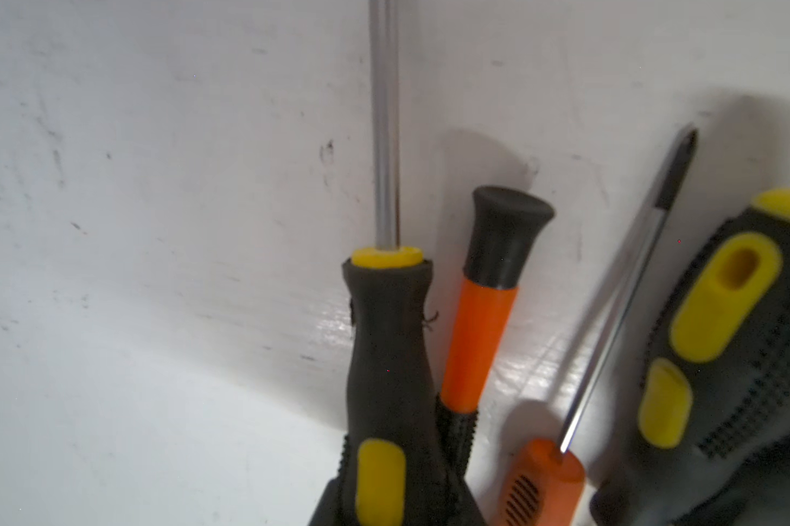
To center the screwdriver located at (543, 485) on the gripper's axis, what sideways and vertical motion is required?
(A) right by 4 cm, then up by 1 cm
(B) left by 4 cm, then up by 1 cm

A

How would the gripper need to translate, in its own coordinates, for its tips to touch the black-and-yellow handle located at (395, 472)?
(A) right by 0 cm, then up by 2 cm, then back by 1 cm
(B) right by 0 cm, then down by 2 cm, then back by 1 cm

A

